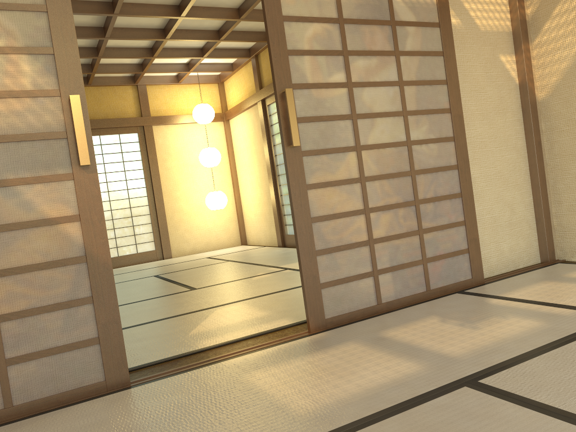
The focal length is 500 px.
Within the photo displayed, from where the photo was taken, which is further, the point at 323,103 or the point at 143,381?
the point at 323,103

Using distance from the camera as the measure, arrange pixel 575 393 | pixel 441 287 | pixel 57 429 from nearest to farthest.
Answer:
pixel 575 393 → pixel 57 429 → pixel 441 287

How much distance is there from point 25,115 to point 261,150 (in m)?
5.80

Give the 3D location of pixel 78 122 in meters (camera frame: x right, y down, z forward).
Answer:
(-0.89, -0.40, 2.12)

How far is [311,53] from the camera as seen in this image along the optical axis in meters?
2.71

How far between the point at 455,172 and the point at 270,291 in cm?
171

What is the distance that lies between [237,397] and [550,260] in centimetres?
274

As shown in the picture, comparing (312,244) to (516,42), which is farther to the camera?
(516,42)

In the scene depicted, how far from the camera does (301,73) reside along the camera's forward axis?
8.81 ft

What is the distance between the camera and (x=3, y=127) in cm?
204

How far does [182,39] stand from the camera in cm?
634

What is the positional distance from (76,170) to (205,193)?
6.52 m

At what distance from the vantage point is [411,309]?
2.83 m

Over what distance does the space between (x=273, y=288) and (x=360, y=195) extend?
1564mm

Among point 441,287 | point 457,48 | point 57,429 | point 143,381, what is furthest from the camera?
point 457,48

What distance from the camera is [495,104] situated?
11.5 feet

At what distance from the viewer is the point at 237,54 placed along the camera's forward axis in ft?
24.4

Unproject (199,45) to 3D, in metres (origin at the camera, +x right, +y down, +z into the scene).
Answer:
(-1.25, -2.41, 7.08)

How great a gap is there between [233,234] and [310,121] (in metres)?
6.33

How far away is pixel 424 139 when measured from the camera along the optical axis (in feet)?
10.1

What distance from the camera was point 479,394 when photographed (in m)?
1.64

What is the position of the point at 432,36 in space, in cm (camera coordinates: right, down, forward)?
(90, -112, 312)

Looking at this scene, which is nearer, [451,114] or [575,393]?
[575,393]
